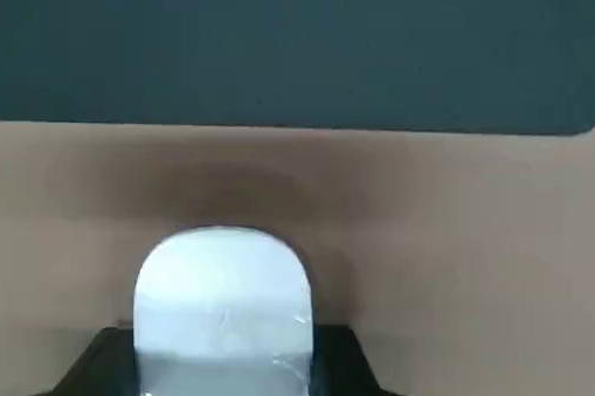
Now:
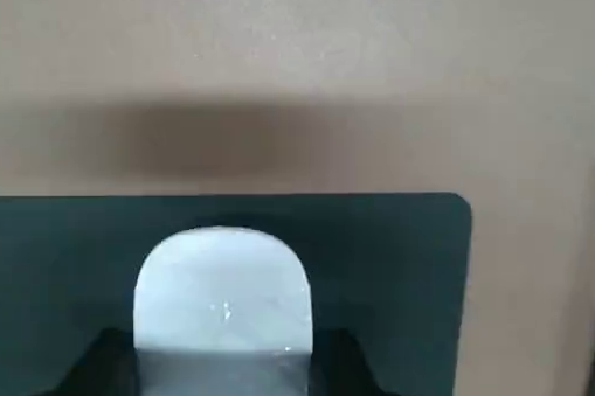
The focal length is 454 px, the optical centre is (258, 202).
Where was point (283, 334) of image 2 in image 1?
moved
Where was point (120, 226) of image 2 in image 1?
out of view
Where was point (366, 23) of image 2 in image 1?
out of view
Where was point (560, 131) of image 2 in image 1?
out of view
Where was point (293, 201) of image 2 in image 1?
out of view
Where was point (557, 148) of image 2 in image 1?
out of view
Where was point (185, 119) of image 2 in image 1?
out of view
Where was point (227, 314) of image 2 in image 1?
moved
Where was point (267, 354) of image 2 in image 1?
moved
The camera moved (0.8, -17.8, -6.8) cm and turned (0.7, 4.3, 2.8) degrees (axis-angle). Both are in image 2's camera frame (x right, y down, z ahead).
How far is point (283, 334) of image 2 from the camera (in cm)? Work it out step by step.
In image 1: it moved, so can't triangulate
Estimated depth ≈ 13.3 cm
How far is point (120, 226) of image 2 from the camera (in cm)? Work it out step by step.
In image 1: out of view, so can't triangulate
Estimated depth ≈ 17.7 cm
